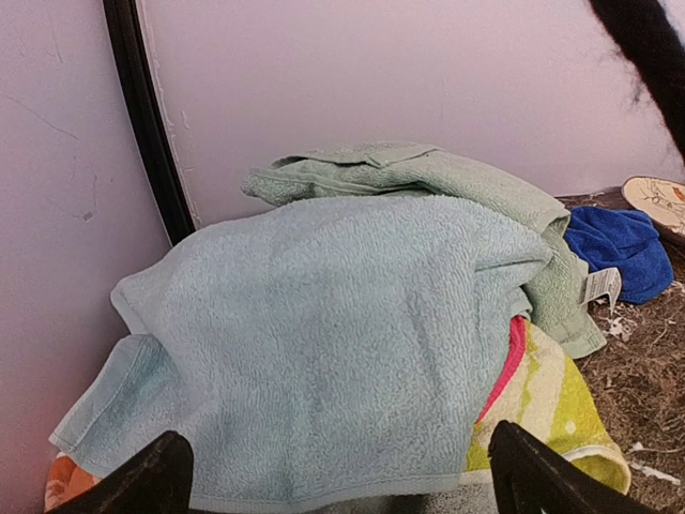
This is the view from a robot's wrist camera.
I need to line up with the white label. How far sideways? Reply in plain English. The TCP must translate sideways to align with the white label, by 6.9 in to the right.
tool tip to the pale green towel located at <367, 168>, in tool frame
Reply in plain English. The three-part move needed to put the fingertips on the pale green towel located at <367, 168> is 0.8 in to the right, 1.7 in up and 7.4 in forward.
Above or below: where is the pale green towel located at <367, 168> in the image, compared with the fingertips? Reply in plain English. In the image, the pale green towel located at <367, 168> is above the fingertips.
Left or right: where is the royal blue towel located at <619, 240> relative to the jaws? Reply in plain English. The royal blue towel located at <619, 240> lies to the gripper's right.
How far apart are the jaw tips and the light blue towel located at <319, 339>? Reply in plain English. The separation between the fingertips and the light blue towel located at <319, 339> measures 2.6 in.
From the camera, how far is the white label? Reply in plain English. Looking through the camera, the white label is about 7.7 in away.
